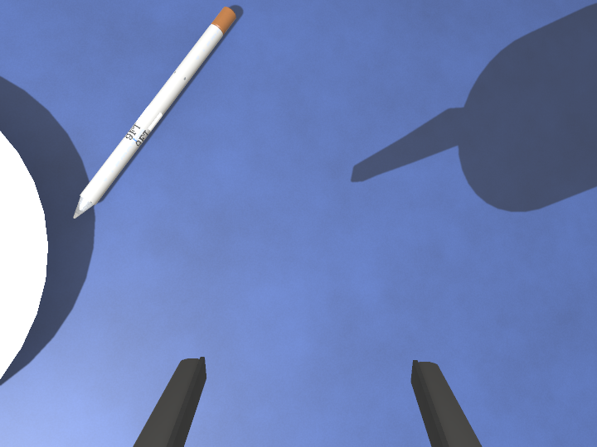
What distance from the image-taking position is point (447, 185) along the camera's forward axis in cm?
26.4

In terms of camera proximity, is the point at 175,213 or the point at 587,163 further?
the point at 587,163

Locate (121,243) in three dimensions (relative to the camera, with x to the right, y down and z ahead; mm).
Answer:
(-94, 11, 230)

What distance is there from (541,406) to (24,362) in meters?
0.285

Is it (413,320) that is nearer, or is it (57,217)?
(57,217)

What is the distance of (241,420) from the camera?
0.229 metres

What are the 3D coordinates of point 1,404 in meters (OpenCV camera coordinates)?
(-0.146, 0.089, 0.212)

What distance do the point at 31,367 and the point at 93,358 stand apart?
29 millimetres

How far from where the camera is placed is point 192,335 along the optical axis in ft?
0.755

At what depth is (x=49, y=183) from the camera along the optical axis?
22.8cm

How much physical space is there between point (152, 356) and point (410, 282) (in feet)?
0.484

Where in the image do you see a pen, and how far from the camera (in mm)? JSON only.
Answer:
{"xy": [154, 111], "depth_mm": 233}

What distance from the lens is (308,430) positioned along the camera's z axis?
0.766 ft

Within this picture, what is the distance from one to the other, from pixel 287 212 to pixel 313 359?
0.083 meters

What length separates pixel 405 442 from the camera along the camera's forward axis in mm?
241

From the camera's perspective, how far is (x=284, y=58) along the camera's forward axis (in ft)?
0.845

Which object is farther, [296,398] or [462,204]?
[462,204]

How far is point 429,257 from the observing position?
0.841ft
